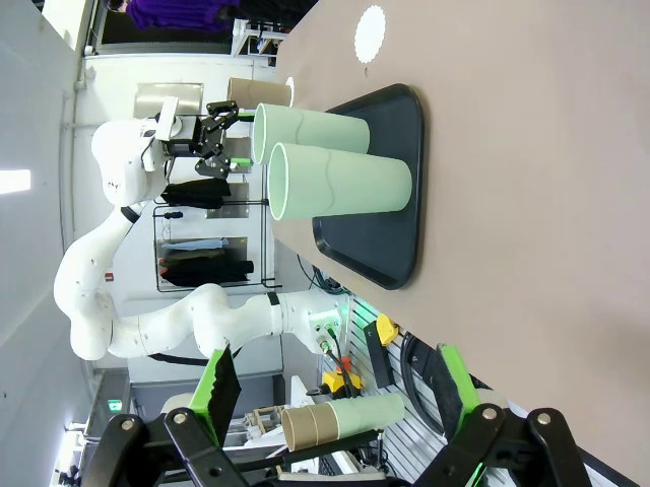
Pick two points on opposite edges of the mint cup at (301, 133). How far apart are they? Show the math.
True size ≈ 17.0 cm
Edge pixels: (253, 133), (369, 133)
Size in pixels = 369 − 253 = 116 px
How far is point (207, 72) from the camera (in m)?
3.778
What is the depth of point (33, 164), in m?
2.455
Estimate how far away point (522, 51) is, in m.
0.257
